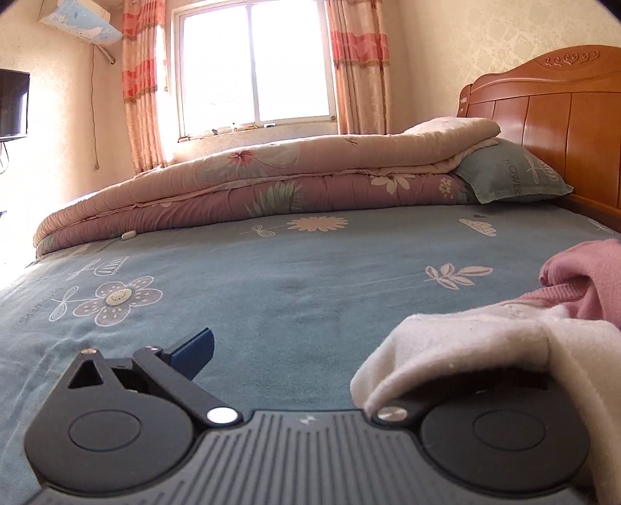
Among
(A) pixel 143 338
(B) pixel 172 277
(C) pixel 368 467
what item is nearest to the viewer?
(C) pixel 368 467

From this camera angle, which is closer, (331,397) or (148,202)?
(331,397)

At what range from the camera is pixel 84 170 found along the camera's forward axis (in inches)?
67.76

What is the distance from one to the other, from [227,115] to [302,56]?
0.858 metres

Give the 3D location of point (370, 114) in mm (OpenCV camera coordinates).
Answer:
(517, -1228, 2136)

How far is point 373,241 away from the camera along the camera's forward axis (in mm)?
564

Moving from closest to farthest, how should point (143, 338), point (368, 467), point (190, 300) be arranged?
point (368, 467)
point (143, 338)
point (190, 300)

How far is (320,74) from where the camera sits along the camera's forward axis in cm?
215.8

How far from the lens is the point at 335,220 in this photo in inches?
28.91

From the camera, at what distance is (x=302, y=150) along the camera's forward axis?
31.75 inches

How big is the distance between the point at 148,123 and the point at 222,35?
1.060m

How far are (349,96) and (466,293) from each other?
2.184 m

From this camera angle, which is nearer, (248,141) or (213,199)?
(213,199)

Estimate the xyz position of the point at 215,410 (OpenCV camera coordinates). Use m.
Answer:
(-0.023, 0.037, 0.063)

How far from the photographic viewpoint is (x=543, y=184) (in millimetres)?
689

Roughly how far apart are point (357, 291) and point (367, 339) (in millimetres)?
102

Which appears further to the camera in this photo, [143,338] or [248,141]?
[248,141]

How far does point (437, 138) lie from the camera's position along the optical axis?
814 mm

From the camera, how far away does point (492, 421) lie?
0.165ft

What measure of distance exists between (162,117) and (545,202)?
8.585 feet

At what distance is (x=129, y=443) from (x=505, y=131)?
4.968 ft

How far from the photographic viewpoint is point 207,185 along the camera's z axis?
82.3cm

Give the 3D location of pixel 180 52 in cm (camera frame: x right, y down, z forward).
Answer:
(-115.6, -191.4, 193.1)
